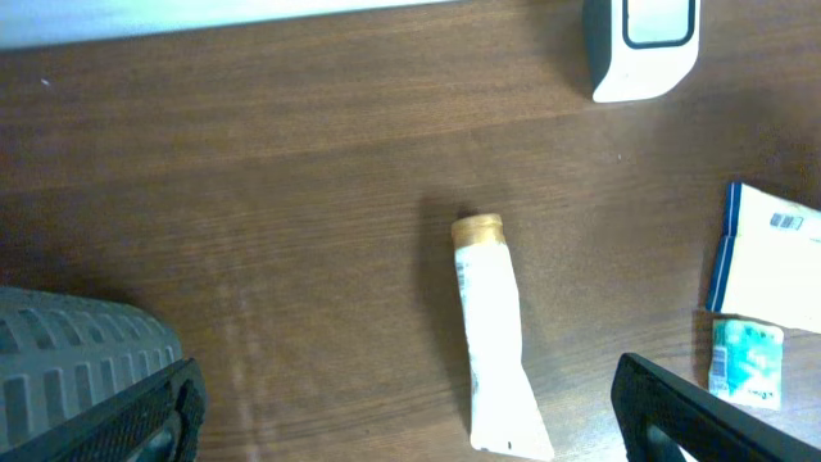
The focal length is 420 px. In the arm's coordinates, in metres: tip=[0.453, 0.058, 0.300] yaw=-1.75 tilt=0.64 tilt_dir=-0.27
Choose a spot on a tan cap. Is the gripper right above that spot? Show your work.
Tan cap: at (475, 230)
Going straight down, the gripper lands at: (390, 324)
Error right in the image ≈ 0.076 m
Error up in the image ≈ 0.087 m
Image right, in the arm's axes = (cos(yaw), sin(yaw)) = (cos(-1.75), sin(-1.75)) = (-0.178, -0.984)
Image up, in the arm's axes = (-sin(yaw), cos(yaw)) = (0.984, -0.178)
Move = error right * image right + error up * image up = 0.076 * (-0.178, -0.984) + 0.087 * (0.984, -0.178) = (0.072, -0.090) m
New position = tip + move = (0.453, 0.058) + (0.072, -0.090) = (0.525, -0.032) m
Distance to move = sqrt(0.072^2 + (-0.090)^2) = 0.115 m
Lined up (within 0.02 m)? 0.115 >= 0.02, so no
